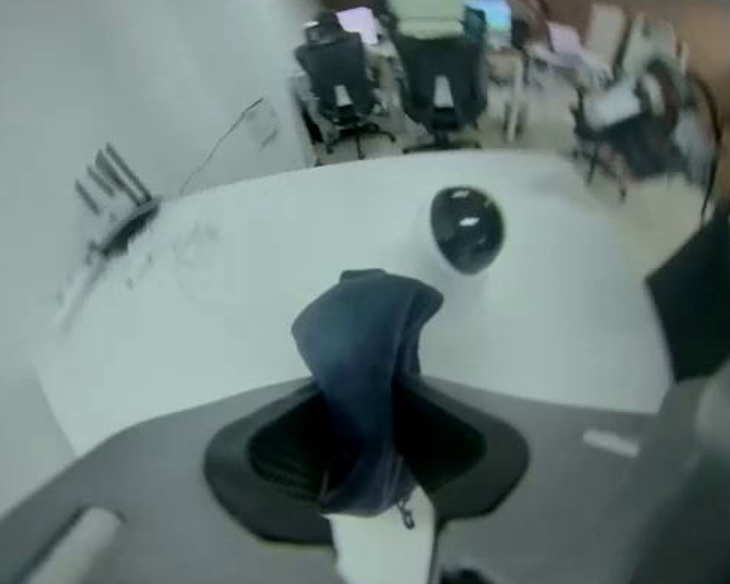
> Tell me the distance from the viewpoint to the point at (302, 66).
110.2 centimeters
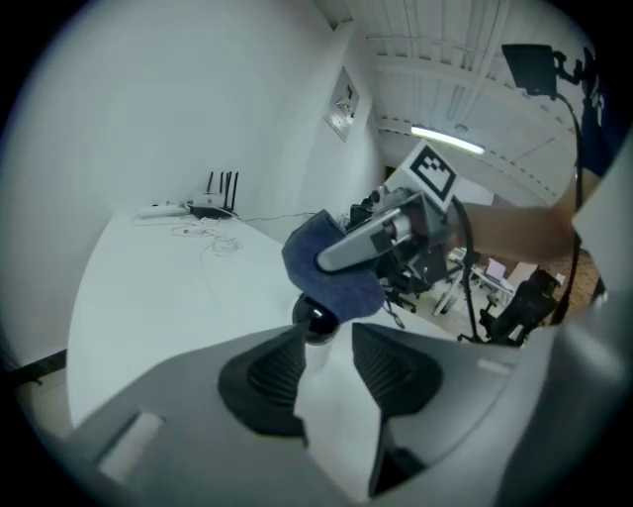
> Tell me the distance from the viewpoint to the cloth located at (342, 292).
14.5 centimeters
